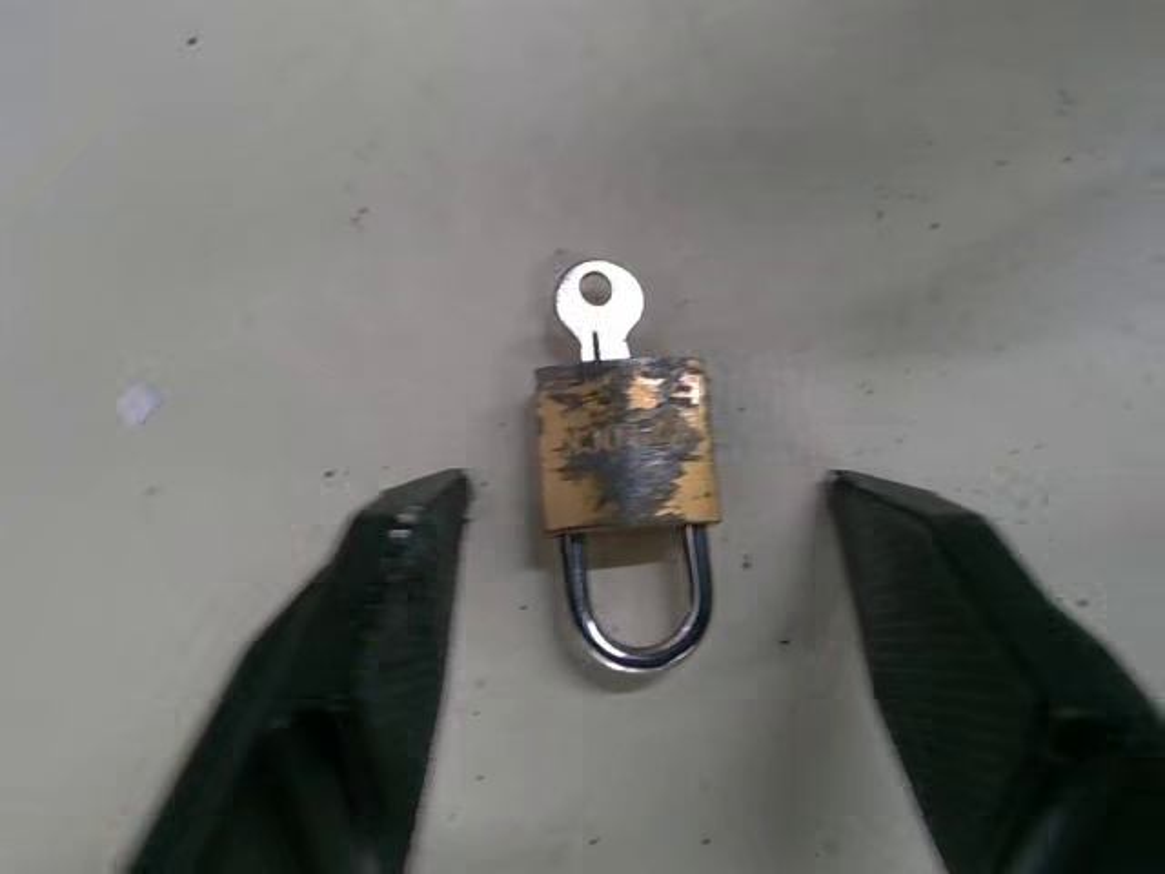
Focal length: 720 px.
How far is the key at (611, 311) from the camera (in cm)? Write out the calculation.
Real span ≈ 1.2 cm
Endpoints: (556, 311), (643, 311)
Span in pixels = 643 - 556 = 87 px
Distance from the camera = focal length × real span / span in pixels = 720 × 1.2 / 87 = 9.9 cm
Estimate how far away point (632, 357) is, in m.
0.104
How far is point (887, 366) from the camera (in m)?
0.103
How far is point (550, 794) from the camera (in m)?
0.095
